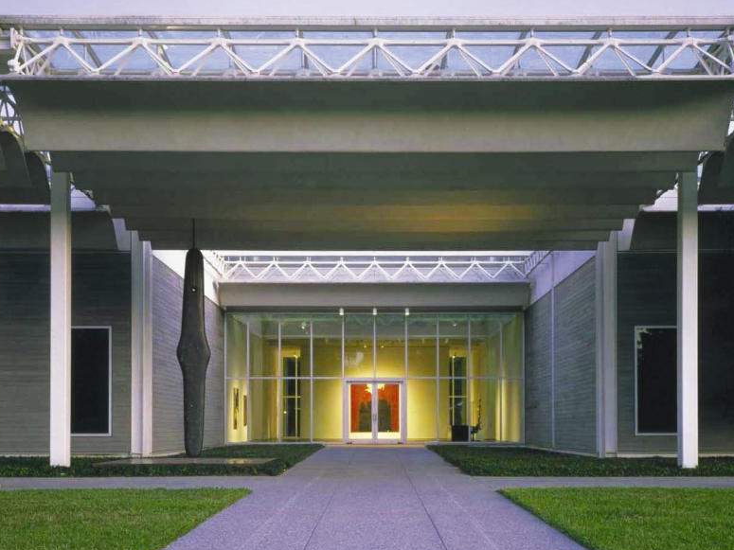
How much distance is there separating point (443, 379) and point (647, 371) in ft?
42.9

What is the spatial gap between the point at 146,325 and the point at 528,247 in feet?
31.6

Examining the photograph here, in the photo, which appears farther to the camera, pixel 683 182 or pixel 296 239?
pixel 296 239

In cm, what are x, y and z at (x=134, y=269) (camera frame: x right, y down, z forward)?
(-545, -13, 2489)

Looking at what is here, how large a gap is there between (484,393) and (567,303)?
942cm

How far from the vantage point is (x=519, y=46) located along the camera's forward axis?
16.6 metres

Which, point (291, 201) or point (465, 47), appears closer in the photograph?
point (465, 47)

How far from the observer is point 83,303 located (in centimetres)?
2495

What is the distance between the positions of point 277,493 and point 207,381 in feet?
56.5

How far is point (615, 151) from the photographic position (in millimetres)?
17029

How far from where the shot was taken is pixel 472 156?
17.6 metres

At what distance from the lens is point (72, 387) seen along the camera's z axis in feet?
80.9

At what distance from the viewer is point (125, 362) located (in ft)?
81.0

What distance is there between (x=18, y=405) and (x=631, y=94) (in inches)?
623

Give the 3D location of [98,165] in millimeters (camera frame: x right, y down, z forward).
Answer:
(-4541, -1855, 17957)

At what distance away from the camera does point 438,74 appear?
16730mm

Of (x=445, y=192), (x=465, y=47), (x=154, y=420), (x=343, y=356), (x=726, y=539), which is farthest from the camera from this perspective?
(x=343, y=356)

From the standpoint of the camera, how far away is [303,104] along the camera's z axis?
1691 centimetres

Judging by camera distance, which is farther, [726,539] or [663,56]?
[663,56]

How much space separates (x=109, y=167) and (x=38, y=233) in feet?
23.7

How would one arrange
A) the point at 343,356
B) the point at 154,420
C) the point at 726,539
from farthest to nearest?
the point at 343,356 > the point at 154,420 > the point at 726,539

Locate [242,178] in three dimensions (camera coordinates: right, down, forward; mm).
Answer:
(-2238, -1743, 19199)

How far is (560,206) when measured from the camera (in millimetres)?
22034
